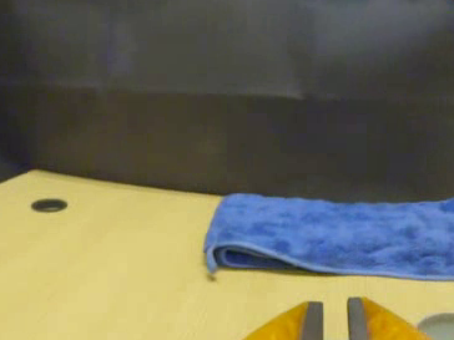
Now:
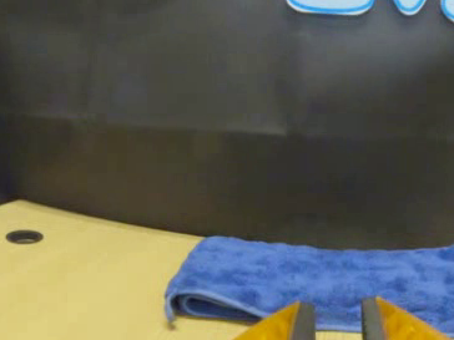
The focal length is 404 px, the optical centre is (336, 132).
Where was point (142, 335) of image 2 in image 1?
[186, 289]
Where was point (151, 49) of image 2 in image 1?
[170, 20]
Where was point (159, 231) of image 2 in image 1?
[179, 192]
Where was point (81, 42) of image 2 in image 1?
[99, 15]
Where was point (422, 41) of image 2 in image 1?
[425, 15]
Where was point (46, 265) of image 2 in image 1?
[77, 231]
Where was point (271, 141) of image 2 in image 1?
[286, 105]
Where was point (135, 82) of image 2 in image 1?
[155, 52]
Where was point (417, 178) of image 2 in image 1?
[419, 139]
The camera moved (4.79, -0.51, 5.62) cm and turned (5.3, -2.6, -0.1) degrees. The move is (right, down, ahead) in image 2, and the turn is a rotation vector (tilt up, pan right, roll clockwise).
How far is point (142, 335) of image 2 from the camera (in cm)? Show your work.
In image 1: (186, 289)
Lens distortion: too large to triangulate
Estimated depth ≈ 31.0 cm
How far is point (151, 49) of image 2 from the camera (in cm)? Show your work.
In image 1: (170, 20)
Lens distortion: too large to triangulate
Estimated depth ≈ 59.0 cm
